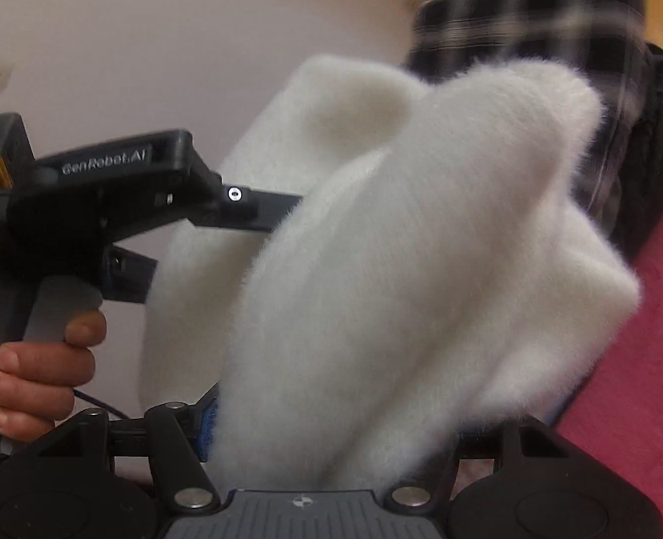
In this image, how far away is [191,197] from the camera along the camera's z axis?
0.517ft

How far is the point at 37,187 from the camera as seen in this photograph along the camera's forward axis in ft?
0.412

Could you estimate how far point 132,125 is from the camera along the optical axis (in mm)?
822

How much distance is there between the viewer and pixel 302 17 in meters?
0.877

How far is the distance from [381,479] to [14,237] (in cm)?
20.1

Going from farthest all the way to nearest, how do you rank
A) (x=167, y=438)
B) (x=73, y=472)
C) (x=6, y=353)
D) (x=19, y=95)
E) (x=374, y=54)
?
(x=374, y=54)
(x=19, y=95)
(x=6, y=353)
(x=167, y=438)
(x=73, y=472)

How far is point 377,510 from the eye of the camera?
0.053m

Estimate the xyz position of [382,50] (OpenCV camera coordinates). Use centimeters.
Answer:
(16.7, -68.3, 100.2)

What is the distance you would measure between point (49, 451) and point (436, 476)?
0.281 ft

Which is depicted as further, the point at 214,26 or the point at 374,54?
the point at 374,54

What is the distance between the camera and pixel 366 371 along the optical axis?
0.078 meters

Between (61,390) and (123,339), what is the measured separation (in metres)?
0.934

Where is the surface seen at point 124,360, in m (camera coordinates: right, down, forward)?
(-0.635, 0.272, 0.990)

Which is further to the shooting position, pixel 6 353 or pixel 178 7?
pixel 178 7

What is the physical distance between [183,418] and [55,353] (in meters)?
0.130

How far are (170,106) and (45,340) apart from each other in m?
0.868

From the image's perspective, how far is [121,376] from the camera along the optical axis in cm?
100.6

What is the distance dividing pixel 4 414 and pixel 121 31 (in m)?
0.979

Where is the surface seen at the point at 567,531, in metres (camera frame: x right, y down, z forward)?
(0.041, 0.042, 0.041)

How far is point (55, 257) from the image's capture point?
164 mm

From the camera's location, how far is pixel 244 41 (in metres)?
0.849

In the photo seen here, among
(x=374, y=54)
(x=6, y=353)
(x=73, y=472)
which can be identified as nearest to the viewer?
(x=73, y=472)

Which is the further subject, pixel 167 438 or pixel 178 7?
pixel 178 7
